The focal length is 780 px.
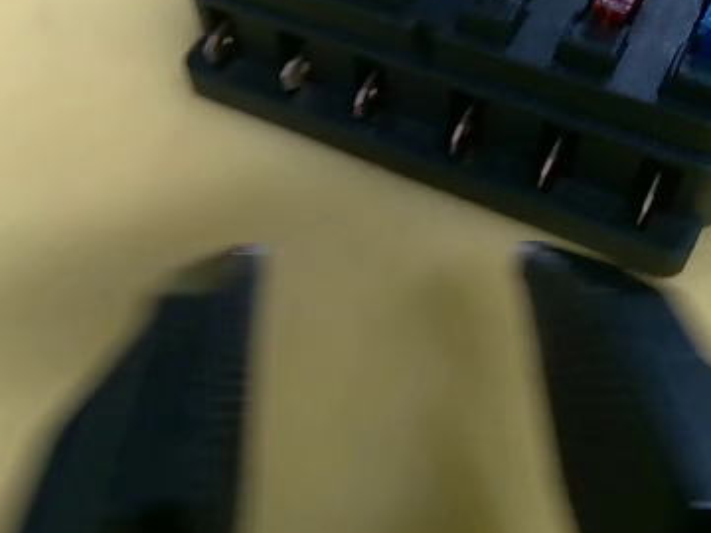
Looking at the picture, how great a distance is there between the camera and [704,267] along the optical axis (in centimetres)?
12.3

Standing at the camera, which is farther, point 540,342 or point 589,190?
point 589,190

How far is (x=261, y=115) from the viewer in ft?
0.449

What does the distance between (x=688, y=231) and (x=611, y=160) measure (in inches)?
0.58

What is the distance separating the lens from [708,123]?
103 mm

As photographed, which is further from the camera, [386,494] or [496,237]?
[496,237]

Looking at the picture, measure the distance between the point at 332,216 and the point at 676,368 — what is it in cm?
6.8

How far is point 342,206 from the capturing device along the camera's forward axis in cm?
13.1

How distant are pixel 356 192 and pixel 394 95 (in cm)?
1.8

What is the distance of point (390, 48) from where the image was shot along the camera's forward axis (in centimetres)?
12.0

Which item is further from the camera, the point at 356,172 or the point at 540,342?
the point at 356,172

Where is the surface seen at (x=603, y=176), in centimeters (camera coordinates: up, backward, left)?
(1.4, -11.7, -3.7)

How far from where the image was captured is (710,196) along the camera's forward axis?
0.112 m

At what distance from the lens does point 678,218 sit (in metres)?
0.114

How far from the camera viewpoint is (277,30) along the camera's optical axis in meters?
0.126

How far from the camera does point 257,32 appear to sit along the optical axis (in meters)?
0.128

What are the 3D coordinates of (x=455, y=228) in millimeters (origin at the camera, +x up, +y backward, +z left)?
(6, -128, -16)

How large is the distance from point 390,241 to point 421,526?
0.160 feet

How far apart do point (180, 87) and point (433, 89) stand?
0.051 metres

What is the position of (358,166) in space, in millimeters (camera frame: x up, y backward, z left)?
(17, -134, 0)
